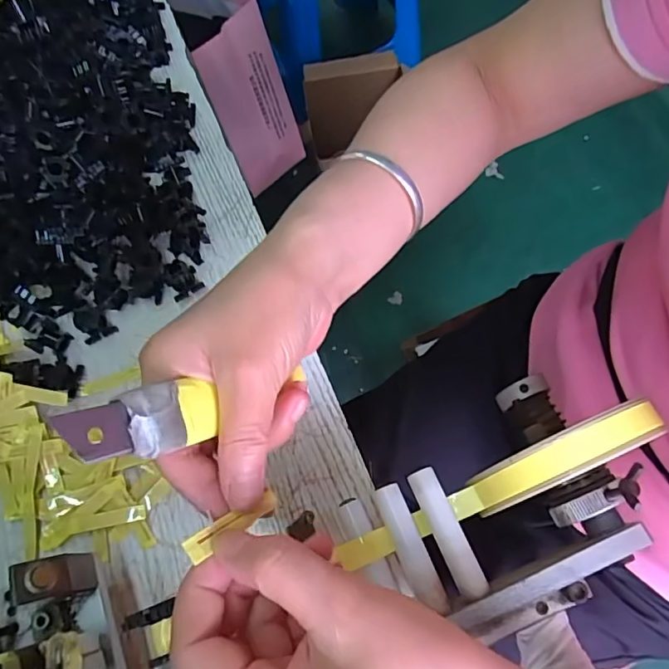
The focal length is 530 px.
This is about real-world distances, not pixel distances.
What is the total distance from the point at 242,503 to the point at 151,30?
414mm

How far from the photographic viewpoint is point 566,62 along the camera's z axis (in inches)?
11.04

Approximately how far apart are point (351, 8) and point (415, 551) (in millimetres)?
1461

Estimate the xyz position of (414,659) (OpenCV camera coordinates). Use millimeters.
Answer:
(24, 98, 159)

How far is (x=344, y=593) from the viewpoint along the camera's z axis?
171mm

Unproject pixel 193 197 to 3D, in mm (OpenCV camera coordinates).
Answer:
(-109, -106, 407)

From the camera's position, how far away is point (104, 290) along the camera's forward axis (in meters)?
0.366

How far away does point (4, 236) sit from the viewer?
347mm

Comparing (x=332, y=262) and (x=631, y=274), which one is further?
(x=631, y=274)

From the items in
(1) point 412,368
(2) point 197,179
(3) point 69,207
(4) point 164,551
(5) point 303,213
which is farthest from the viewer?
(1) point 412,368

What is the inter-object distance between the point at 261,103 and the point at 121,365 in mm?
549

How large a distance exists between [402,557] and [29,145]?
34.4 centimetres

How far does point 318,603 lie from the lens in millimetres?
169

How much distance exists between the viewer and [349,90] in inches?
41.55

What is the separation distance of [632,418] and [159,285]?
0.996 ft

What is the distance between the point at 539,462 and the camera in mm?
242

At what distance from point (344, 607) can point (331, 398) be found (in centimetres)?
18.2

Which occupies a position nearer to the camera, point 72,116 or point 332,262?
point 332,262

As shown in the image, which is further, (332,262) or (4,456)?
(4,456)

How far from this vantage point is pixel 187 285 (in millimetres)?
369

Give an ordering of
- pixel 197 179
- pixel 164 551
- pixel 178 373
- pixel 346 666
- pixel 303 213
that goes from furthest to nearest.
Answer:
pixel 197 179 > pixel 164 551 > pixel 303 213 > pixel 178 373 > pixel 346 666

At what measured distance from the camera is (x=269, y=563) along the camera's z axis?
0.175 m

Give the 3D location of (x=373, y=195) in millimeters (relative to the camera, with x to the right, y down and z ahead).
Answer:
(19, -70, 263)
